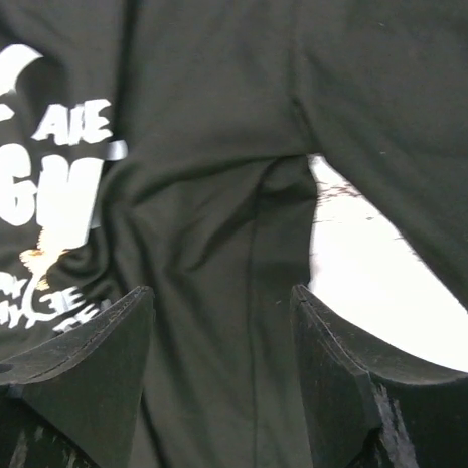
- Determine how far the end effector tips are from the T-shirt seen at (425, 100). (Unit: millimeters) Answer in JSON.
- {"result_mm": 119}
